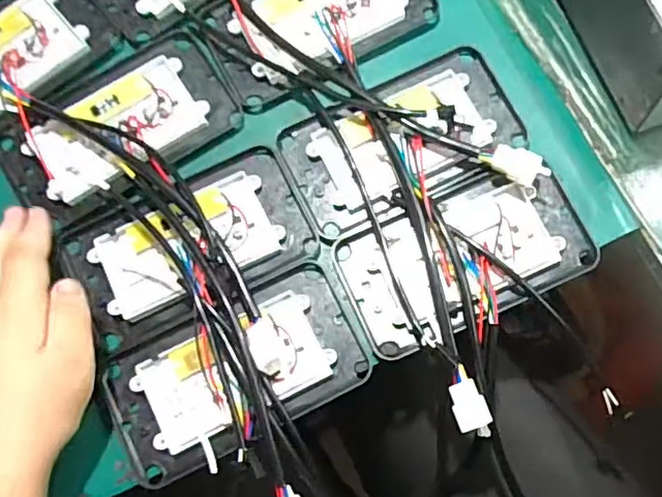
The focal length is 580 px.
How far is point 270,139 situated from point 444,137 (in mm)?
119

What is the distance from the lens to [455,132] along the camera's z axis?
395mm

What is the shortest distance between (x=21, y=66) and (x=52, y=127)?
2.10 inches

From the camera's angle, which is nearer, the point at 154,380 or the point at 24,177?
the point at 154,380

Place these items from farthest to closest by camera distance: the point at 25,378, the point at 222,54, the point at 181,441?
the point at 222,54 → the point at 181,441 → the point at 25,378

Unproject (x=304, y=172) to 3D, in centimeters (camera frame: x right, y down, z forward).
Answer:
(-1.5, -4.9, 41.0)

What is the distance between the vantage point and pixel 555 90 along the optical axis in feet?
1.339

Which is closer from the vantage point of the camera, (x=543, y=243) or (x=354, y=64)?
(x=543, y=243)

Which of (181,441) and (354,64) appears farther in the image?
(354,64)

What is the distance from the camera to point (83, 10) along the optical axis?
47.6cm

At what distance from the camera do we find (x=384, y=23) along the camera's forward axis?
17.22 inches

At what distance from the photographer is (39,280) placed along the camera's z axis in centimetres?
36.6

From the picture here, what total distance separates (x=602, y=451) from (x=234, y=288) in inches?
12.39

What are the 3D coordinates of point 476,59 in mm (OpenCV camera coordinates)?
(104, -131, 421)

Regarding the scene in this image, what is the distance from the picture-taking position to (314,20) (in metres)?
0.442

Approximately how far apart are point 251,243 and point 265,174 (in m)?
0.051

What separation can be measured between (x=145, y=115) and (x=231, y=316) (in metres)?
0.160

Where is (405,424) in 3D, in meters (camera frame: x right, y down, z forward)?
(0.057, 0.132, 0.423)

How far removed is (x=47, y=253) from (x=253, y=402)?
15.3 centimetres

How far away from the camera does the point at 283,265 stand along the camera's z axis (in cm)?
38.8

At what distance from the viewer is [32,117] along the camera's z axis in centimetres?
44.0

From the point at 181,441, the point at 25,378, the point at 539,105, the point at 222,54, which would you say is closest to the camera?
the point at 25,378

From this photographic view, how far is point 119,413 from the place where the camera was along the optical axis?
37.5 cm
